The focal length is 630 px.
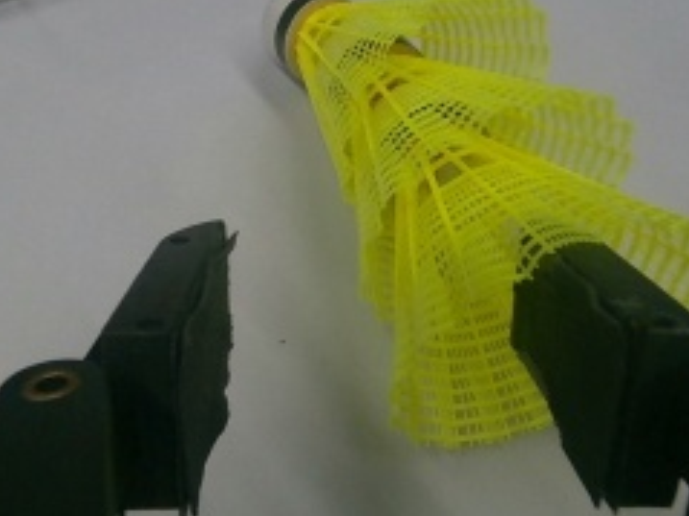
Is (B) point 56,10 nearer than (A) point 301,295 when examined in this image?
No

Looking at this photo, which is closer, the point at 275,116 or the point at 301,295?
the point at 301,295

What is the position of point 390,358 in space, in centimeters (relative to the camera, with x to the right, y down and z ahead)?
(1.1, 2.4, 15.1)

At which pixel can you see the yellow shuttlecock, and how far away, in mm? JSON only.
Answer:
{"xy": [459, 211], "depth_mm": 99}

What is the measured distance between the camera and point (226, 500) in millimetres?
132

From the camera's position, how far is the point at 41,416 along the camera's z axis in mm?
60

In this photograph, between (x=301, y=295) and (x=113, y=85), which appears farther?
(x=113, y=85)

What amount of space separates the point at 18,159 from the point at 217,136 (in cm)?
5.6

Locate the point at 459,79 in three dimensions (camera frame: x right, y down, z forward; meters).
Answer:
(0.022, -0.034, 0.120)

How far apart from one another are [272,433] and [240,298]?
0.034 meters

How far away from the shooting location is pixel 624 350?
0.071m

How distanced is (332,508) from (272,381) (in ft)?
0.099

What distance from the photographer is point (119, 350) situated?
0.069 m

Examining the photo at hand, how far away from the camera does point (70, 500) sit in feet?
0.168

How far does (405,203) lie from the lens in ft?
0.337

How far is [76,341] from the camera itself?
0.480ft

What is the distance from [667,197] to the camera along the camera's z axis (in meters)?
0.182

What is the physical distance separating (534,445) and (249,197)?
0.094m
